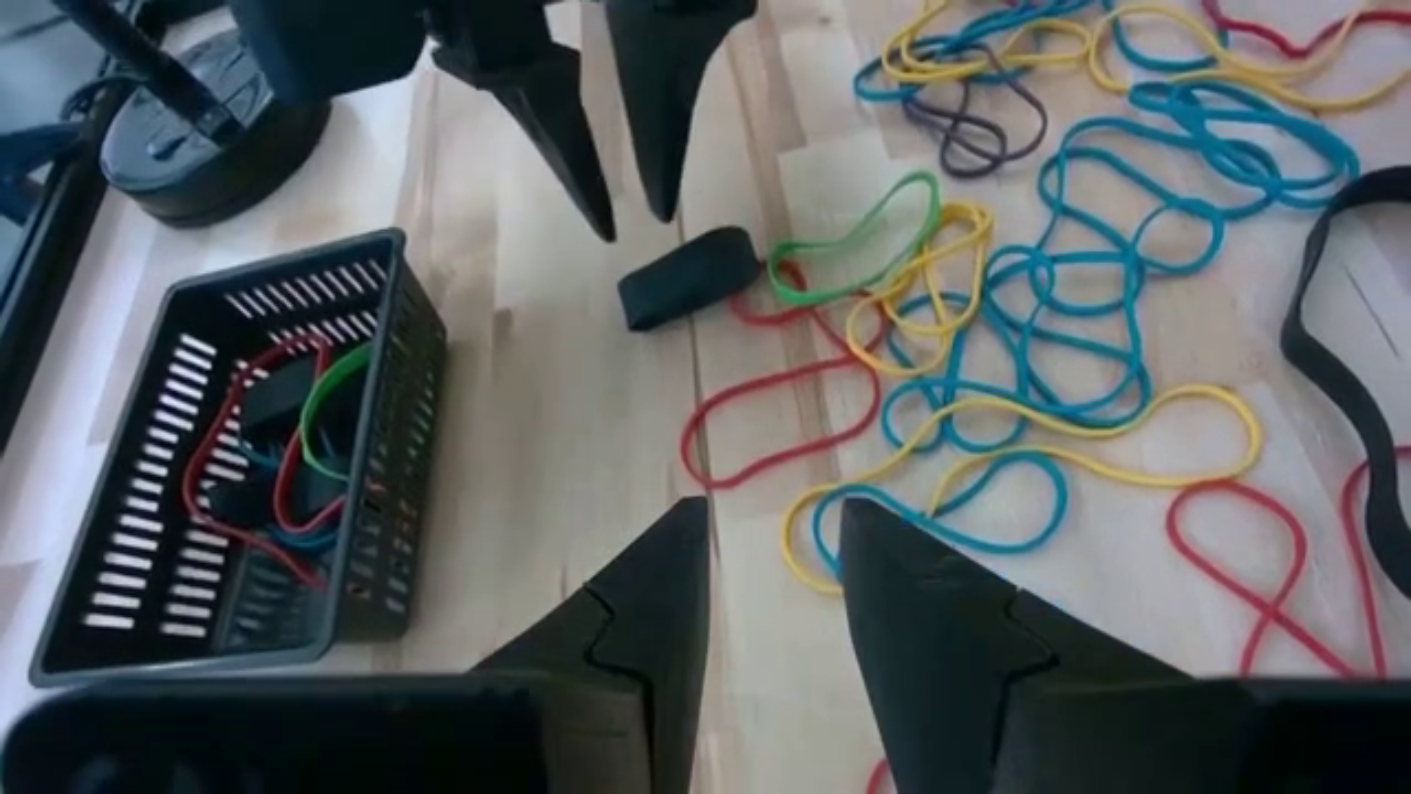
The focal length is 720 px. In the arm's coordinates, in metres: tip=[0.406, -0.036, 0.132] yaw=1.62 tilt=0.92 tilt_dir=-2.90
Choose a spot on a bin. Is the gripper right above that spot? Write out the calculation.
Bin: at (232, 475)
Going straight down, the gripper lands at: (850, 676)
Error right in the image: about -0.239 m
Error up in the image: about 0.085 m
Image right, in the arm's axes = (cos(yaw), sin(yaw)) = (cos(1.62), sin(1.62)) = (-0.049, 0.999)
Image up, in the arm's axes = (-sin(yaw), cos(yaw)) = (-0.999, -0.049)
Move = error right * image right + error up * image up = -0.239 * (-0.049, 0.999) + 0.085 * (-0.999, -0.049) = (-0.073, -0.243) m
Target = tip + move = (0.406, -0.036) + (-0.073, -0.243) = (0.333, -0.279) m
Distance to move = sqrt((-0.073)^2 + (-0.243)^2) = 0.254 m
Lined up (within 0.02 m)? 0.254 >= 0.02, so no
